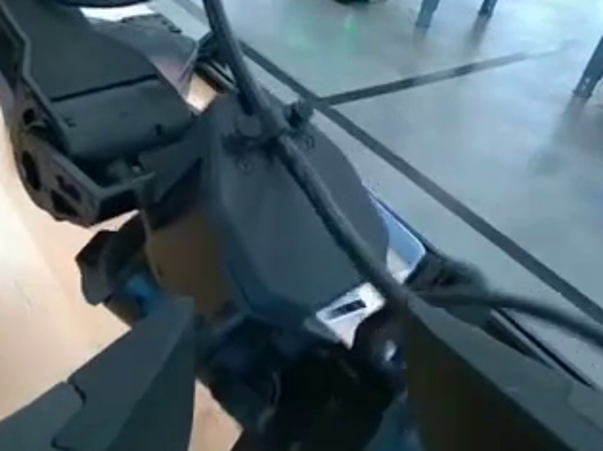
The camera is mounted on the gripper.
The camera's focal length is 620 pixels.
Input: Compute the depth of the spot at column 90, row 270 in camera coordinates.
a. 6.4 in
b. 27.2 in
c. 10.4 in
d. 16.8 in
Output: c. 10.4 in
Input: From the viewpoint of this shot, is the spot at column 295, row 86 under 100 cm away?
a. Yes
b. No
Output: b. No
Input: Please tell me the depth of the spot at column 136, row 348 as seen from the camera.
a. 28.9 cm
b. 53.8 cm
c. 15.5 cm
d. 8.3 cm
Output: d. 8.3 cm
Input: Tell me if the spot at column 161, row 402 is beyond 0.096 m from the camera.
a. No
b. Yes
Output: a. No
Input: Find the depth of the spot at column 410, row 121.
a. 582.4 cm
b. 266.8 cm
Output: b. 266.8 cm
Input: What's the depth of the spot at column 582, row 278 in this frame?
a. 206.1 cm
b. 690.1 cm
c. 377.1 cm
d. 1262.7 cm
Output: a. 206.1 cm
